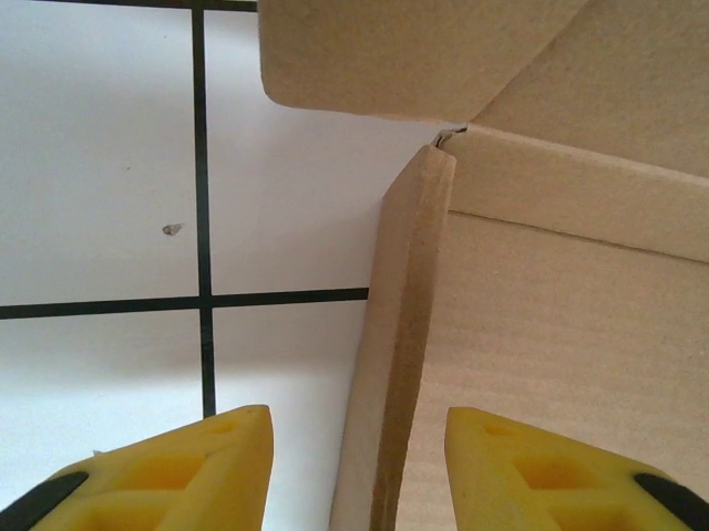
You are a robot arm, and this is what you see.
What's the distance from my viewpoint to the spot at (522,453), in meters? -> 0.071 meters.
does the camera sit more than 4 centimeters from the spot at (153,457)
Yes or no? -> Yes.
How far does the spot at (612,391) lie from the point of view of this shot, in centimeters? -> 15.8 centimeters.
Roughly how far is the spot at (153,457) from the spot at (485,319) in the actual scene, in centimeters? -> 11.5 centimeters.
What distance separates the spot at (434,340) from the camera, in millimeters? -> 150 millimeters.
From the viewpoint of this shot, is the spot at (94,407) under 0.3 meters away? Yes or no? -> Yes.
